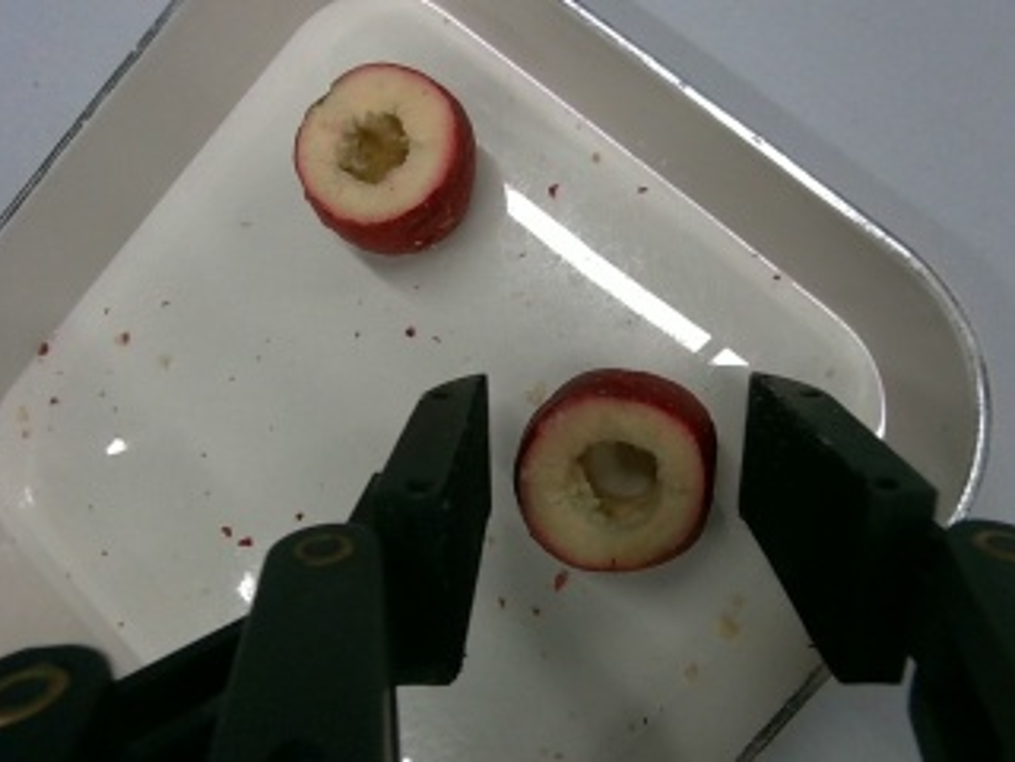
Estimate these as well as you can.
the fruit slice at column 382, row 153 width estimate: 3 centimetres
range to the fruit slice at column 382, row 153: 11 centimetres
Euclidean the fruit slice at column 382, row 153–the shallow white tray at column 163, row 373: 6 centimetres
